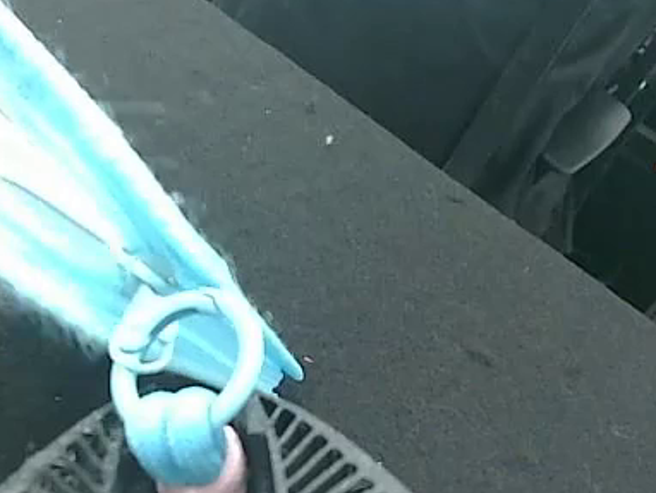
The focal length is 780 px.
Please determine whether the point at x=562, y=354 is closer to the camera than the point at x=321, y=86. yes
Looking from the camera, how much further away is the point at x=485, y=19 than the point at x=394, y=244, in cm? about 27.7 centimetres
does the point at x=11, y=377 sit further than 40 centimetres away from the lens no
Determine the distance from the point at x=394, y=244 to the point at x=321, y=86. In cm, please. about 13.8 centimetres
